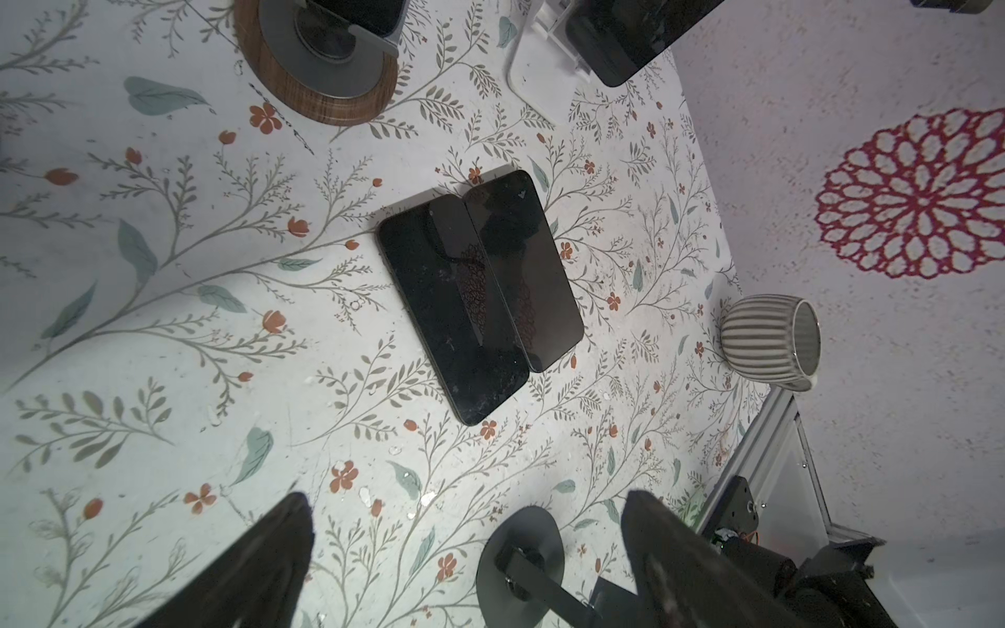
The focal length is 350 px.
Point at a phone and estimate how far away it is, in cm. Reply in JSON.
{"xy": [427, 238], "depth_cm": 24.0}
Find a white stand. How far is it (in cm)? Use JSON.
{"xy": [549, 70], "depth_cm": 31.7}
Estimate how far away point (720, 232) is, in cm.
47.9
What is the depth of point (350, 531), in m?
0.210
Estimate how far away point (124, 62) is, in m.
0.173
